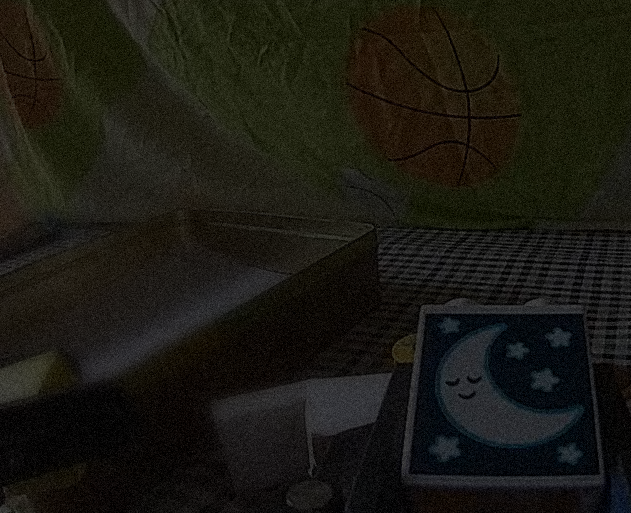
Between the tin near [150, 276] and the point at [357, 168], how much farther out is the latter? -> Roughly 82 mm
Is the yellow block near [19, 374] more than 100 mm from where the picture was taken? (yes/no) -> Yes
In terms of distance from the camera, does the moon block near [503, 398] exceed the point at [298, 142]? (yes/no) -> No
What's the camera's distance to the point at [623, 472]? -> Roughly 76 mm
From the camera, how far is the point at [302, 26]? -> Roughly 517 mm
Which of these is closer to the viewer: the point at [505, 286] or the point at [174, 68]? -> The point at [505, 286]
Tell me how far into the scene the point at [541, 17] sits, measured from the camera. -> Roughly 438 mm
